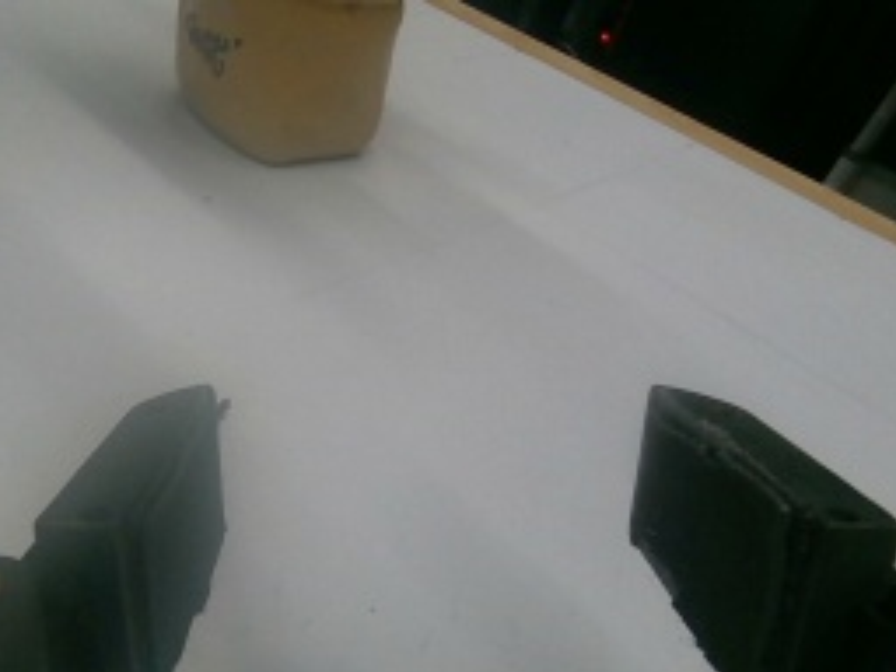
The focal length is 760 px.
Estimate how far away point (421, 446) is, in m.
0.189
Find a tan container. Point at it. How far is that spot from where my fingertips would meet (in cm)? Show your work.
Where the fingertips would meet: pixel (430, 463), depth ≈ 11.2 cm
Tan container: pixel (288, 68), depth ≈ 25.3 cm
Forward = object depth - fingertip depth = 25.3 - 11.2 = 14.1 cm
Right of the fingertips ≈ -3.6 cm
Down from the fingertips ≈ -12.3 cm
Straight-line distance = √(forward² + right² + down²) = √(14.1² + (-3.6)² + (-12.3)²) = 19.1 cm
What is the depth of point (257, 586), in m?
0.151
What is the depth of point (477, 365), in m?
0.218
